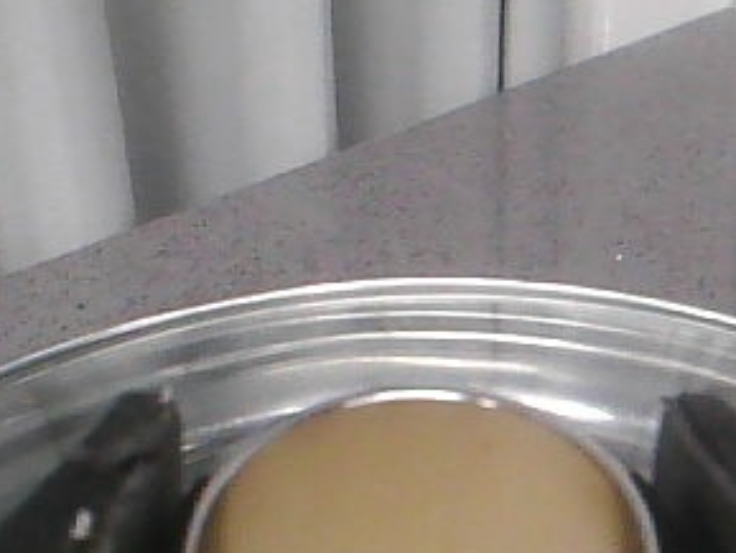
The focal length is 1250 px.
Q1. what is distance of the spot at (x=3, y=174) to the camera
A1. Roughly 52.0 centimeters.

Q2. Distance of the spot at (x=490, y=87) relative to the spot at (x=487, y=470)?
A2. Estimated: 58.7 centimeters.

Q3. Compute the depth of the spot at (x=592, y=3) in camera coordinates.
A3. Approximately 69.4 centimeters.

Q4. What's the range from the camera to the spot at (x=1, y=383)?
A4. Looks like 21.1 centimeters.

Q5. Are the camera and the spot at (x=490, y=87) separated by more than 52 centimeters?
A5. yes

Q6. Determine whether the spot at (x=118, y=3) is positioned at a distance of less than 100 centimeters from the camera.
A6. yes

